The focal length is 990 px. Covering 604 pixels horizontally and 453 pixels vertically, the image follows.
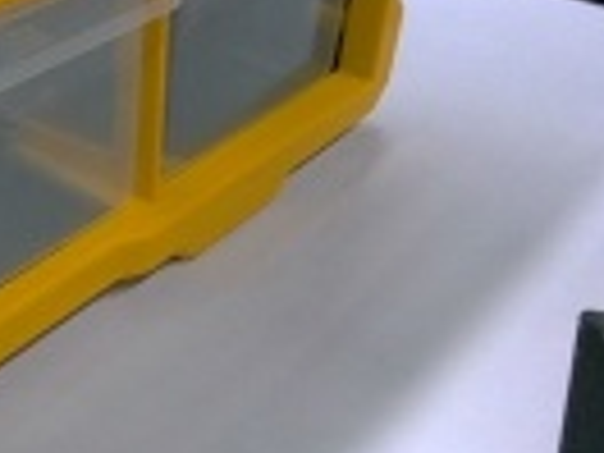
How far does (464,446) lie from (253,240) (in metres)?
0.102

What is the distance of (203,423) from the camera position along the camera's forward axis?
265 millimetres

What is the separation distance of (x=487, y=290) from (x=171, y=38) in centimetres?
13.0

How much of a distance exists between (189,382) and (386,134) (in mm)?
164

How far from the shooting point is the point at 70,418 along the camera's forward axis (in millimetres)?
258

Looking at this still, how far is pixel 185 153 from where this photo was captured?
0.316 meters

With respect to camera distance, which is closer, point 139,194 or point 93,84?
point 93,84

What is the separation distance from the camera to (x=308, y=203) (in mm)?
360

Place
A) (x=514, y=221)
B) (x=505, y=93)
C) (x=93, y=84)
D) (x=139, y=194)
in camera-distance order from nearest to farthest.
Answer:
(x=93, y=84) < (x=139, y=194) < (x=514, y=221) < (x=505, y=93)

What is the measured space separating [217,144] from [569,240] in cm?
12.6

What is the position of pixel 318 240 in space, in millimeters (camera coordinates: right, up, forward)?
(4, -5, 342)

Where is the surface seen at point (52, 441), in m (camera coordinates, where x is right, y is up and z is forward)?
(-0.065, -0.056, 0.251)

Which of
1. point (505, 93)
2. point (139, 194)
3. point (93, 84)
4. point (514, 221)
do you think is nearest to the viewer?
point (93, 84)

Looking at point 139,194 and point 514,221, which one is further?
point 514,221

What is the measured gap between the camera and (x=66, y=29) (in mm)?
230

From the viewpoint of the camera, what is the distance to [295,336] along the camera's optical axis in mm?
301

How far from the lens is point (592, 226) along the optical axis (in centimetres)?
37.0

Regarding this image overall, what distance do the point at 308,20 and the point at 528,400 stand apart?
15.0 centimetres

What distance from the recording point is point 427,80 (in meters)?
0.447

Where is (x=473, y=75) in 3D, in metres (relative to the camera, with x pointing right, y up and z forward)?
(0.071, 0.065, 0.457)

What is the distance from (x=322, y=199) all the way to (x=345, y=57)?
0.202 feet

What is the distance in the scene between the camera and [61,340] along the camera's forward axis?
0.283 metres

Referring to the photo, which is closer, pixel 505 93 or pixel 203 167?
pixel 203 167
